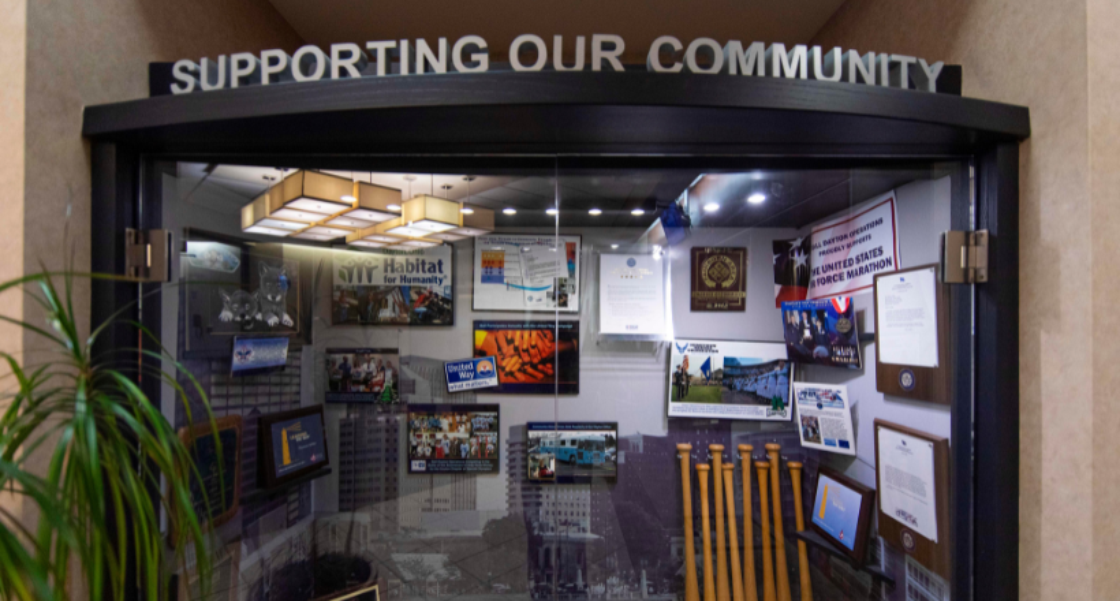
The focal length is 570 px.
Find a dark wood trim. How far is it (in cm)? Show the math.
Position in the image: (562, 114)
Edge pixels: (90, 114), (1026, 114)
Span in pixels = 1026 - 90 = 936 px
True span ≈ 224.3 cm
Distance from the camera = focal length · true span / span in pixels = 570 · 224.3 / 936 = 136.6 cm
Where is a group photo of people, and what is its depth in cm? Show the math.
Position in the image: (452, 436)
Edge pixels: (409, 435), (496, 436)
Span in pixels = √((496 - 409)² + (436 - 435)²) = 87 px
True span ≈ 26.3 cm
Distance from the camera = focal length · true span / span in pixels = 570 · 26.3 / 87 = 172.3 cm
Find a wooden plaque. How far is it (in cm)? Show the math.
Position in the image: (941, 500)
Edge pixels: (908, 428), (929, 568)
Span in pixels = √((929 - 908)² + (568 - 428)²) = 142 px
True span ≈ 39.2 cm
Distance from the camera = focal length · true span / span in pixels = 570 · 39.2 / 142 = 157.4 cm
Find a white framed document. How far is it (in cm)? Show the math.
Position in the image: (526, 272)
Edge pixels: (474, 273), (578, 272)
Span in pixels = √((578 - 474)² + (273 - 272)²) = 104 px
True span ≈ 31.4 cm
Distance from the camera = focal length · true span / span in pixels = 570 · 31.4 / 104 = 172.1 cm
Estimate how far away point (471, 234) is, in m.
1.703
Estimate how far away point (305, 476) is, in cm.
169.3
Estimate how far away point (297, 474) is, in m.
1.690
